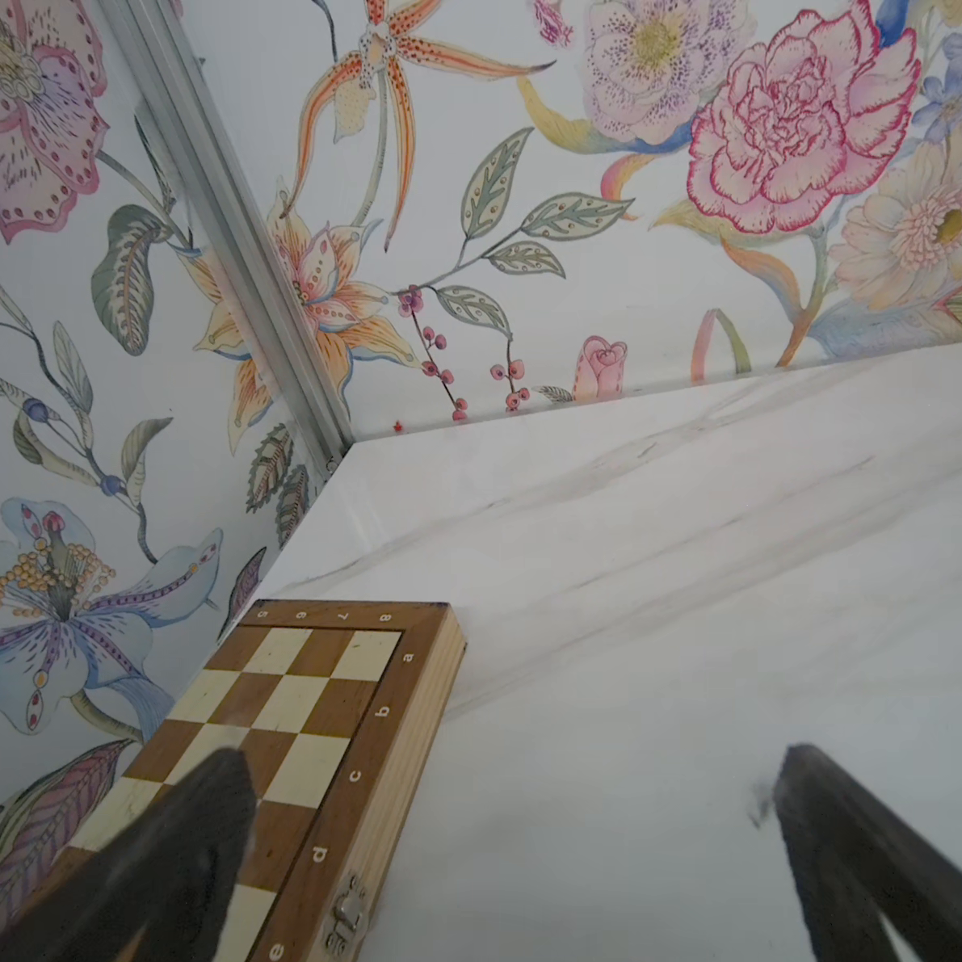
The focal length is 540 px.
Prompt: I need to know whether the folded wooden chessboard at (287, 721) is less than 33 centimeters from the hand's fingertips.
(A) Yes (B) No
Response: (A) Yes

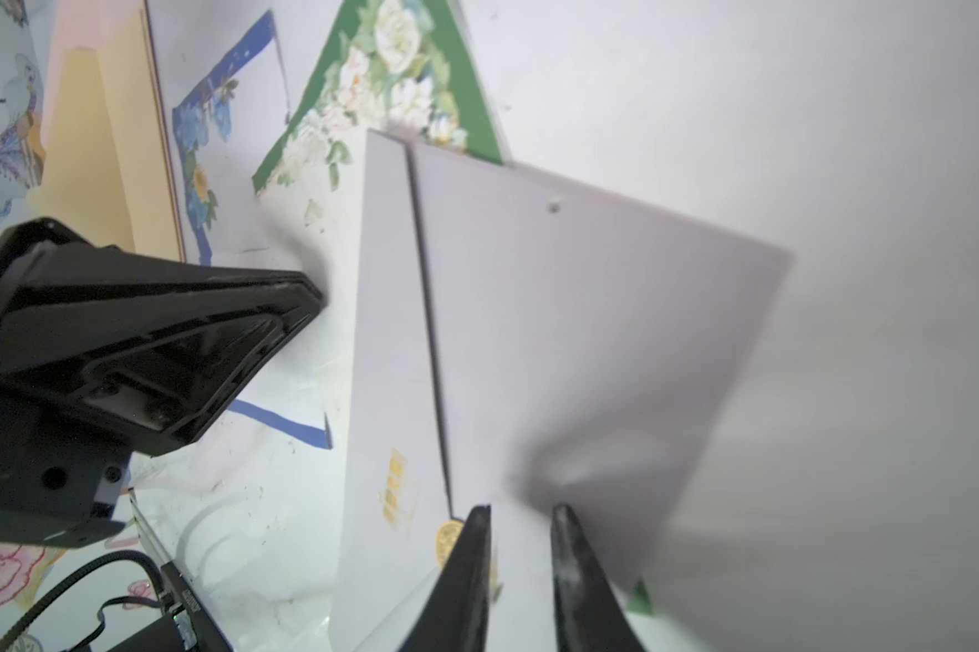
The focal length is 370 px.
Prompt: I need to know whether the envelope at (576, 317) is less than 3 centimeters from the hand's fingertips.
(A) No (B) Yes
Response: (A) No

